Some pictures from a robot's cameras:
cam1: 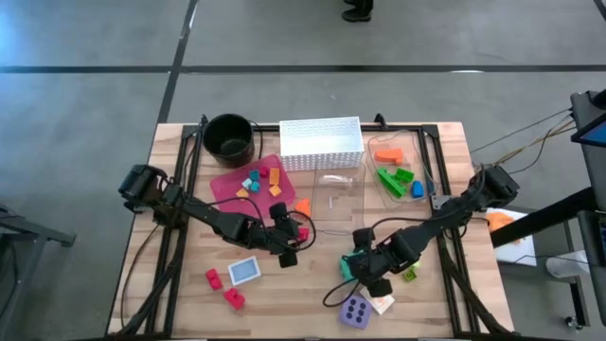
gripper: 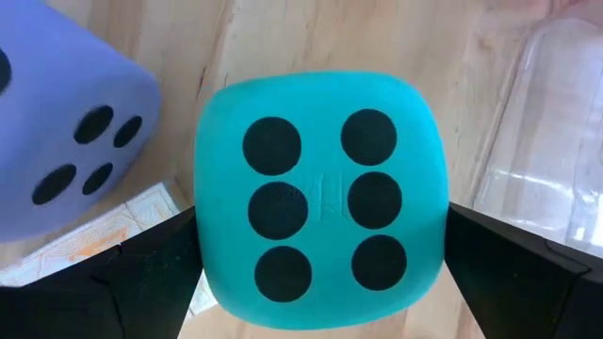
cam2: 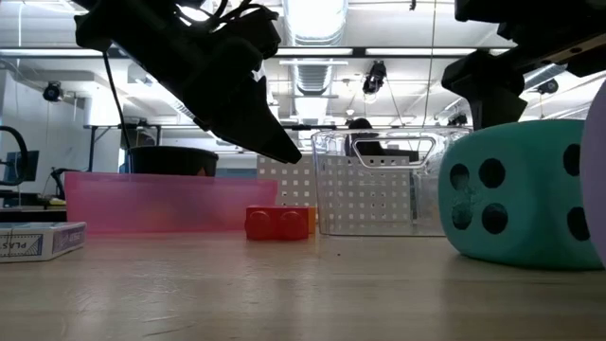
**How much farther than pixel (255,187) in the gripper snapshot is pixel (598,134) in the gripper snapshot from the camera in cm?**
8.0 cm.

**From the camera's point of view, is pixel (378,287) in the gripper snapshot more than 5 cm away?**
Yes.

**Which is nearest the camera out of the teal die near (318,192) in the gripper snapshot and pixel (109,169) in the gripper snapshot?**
The teal die near (318,192) in the gripper snapshot.

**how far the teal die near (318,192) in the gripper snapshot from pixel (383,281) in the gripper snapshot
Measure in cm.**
3.5 cm.

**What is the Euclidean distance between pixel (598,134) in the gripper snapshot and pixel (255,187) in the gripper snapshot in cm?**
20.3 cm.

